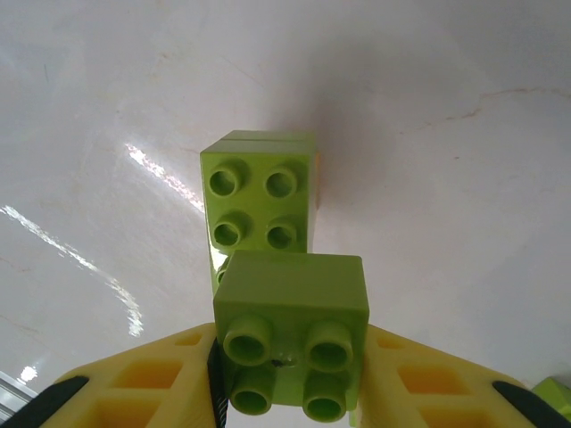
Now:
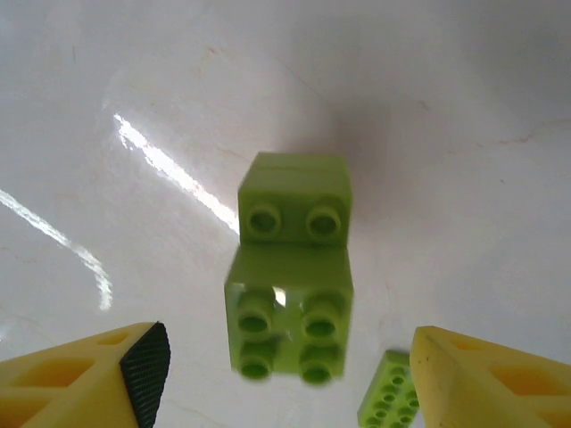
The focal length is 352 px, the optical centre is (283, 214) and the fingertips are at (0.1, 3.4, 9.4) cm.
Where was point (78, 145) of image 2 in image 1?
[57, 156]
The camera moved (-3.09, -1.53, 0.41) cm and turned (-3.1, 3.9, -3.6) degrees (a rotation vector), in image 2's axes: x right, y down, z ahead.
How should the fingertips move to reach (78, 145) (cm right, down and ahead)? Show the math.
In image 1: (57, 156)
Lens distortion: small
With the camera's turn undone = (57, 156) rotated by (3.1, -3.9, 3.6) degrees = (24, 117)
Parallax in x = 24 - 78 = -54 px
Pixels from centre = 24 - 283 = -259 px
Depth = (focal length · move right - pixels from centre · move ahead) / parallax = (352 · (-3.09) - (-259) · 0.41) / (-54) = (-1087.68 - (-106.19)) / (-54) = -981.49 / (-54) = 18.2 cm
Right of the camera = (x - centre x) · depth / focal length = (78 - 283) · 18.2 / 352 = -10.6 cm
Down from the camera = (y - centre y) · depth / focal length = (145 - 214) · 18.2 / 352 = -3.6 cm
From the fingertips = (right, down, depth) - fingertips = (-10.6, -3.6, 18.2) - (0.1, 3.4, 9.4) = (-10.7, -7.0, 8.8) cm
Would the fingertips close on that exact spot? no
